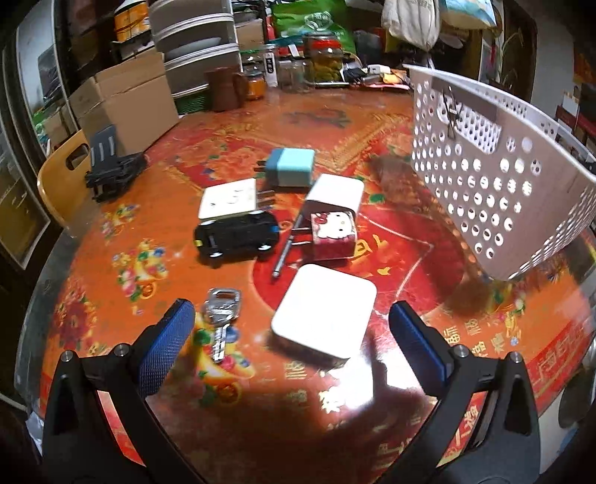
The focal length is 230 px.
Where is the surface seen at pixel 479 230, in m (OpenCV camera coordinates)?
(0.146, -0.003, 0.133)

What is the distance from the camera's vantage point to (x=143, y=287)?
0.170 metres

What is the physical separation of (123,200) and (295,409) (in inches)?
13.42

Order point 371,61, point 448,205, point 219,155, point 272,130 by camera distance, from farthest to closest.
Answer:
point 371,61 > point 272,130 > point 219,155 > point 448,205

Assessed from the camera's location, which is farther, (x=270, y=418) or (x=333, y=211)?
(x=333, y=211)

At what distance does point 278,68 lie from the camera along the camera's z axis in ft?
1.772

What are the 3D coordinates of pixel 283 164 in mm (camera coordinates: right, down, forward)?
(-9, -68, 216)

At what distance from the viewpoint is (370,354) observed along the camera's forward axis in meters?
0.124

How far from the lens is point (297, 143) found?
0.315m

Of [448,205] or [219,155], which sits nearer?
[448,205]

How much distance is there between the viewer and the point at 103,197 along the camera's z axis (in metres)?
0.275

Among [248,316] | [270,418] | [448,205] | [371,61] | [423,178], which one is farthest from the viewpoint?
[371,61]

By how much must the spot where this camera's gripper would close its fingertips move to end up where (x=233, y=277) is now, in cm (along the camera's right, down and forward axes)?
(-4.5, -0.1, 4.2)

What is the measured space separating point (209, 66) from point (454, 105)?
0.607 m

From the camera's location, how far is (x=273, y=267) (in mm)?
176

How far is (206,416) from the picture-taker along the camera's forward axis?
0.101 meters

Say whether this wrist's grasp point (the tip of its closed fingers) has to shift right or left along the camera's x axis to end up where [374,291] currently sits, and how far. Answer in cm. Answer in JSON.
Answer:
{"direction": "right", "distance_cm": 4.4}

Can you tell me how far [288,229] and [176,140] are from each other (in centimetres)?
35.6

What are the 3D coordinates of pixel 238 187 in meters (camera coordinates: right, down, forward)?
(-0.049, -0.043, 0.203)

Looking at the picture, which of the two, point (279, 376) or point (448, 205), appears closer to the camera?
point (279, 376)

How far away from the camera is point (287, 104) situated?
0.466 meters

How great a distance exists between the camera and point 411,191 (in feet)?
0.728

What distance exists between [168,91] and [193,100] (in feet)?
0.362

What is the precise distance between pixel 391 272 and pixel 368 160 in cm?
16.5

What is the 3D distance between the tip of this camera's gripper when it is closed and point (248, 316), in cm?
4.2

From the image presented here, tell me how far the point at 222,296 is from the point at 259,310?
29mm

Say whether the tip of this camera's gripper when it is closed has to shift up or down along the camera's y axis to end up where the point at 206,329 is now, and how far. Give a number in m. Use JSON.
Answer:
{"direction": "down", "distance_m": 0.033}
